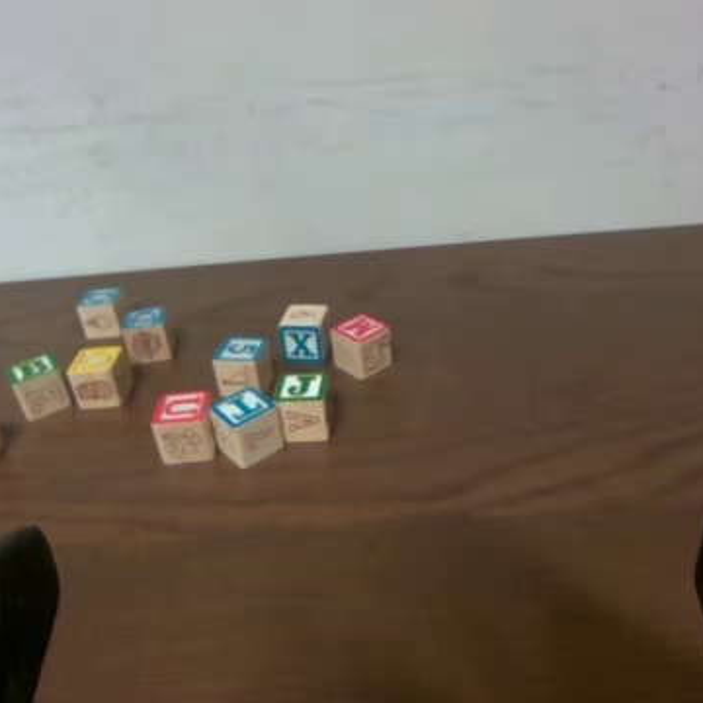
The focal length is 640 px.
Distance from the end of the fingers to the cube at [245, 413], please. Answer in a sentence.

The distance separating the cube at [245, 413] from the fingertips is 10.6 inches.

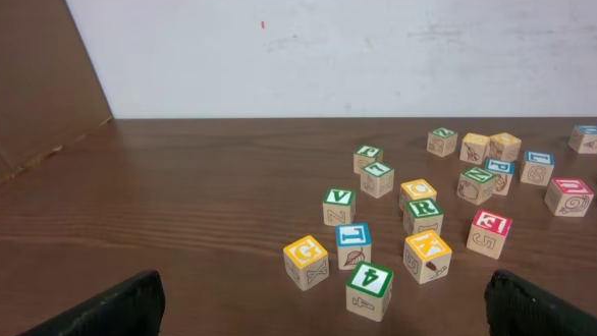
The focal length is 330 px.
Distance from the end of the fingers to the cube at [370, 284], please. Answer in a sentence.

The distance separating the cube at [370, 284] from the fingertips is 6.9 inches.

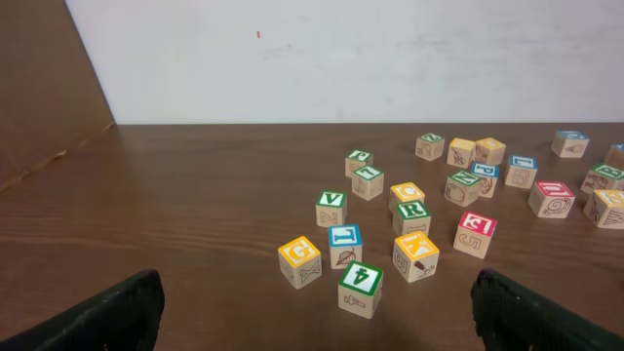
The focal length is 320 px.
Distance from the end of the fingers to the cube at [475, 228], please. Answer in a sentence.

The distance separating the cube at [475, 228] from the fingertips is 10.2 inches.

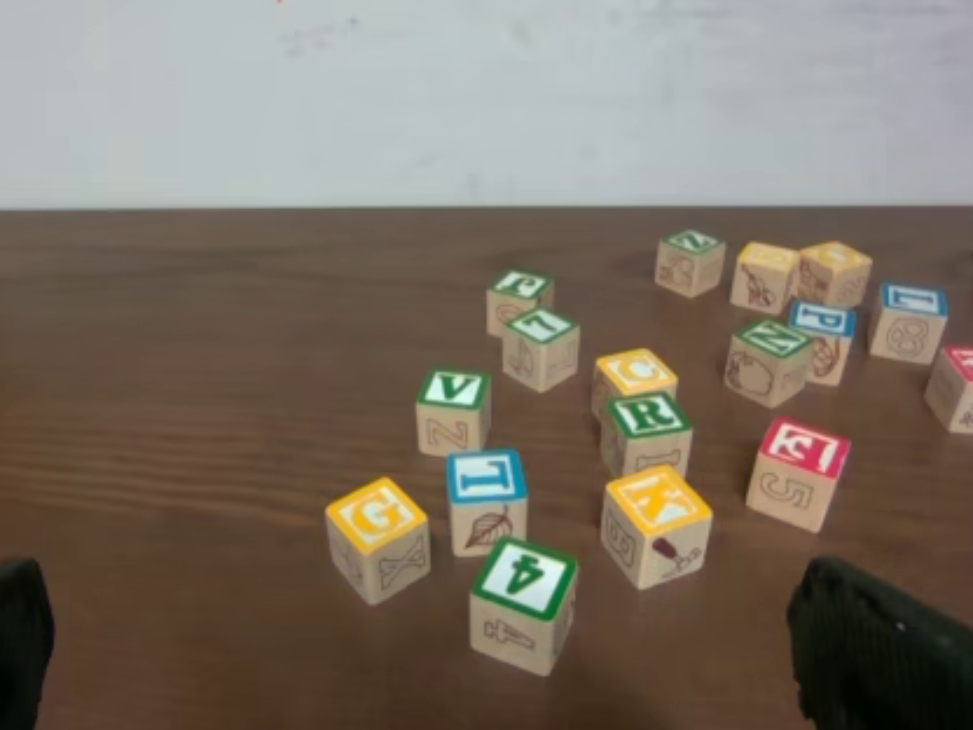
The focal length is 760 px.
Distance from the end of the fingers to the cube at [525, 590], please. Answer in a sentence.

The distance separating the cube at [525, 590] from the fingertips is 6.9 inches.

